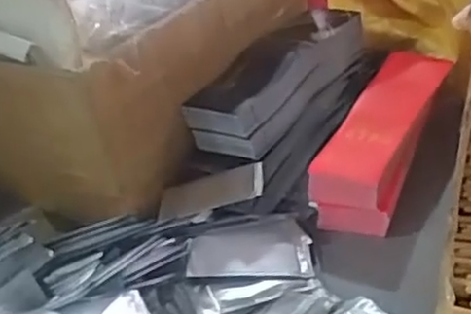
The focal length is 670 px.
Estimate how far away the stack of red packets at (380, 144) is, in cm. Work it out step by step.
Edges: (407, 51), (336, 231)
Actual span ≈ 22.9 cm
Span in pixels = √((407 − 336)² + (231 − 51)²) = 193 px
Depth = focal length × actual span / span in pixels = 670 × 22.9 / 193 = 79.5 cm
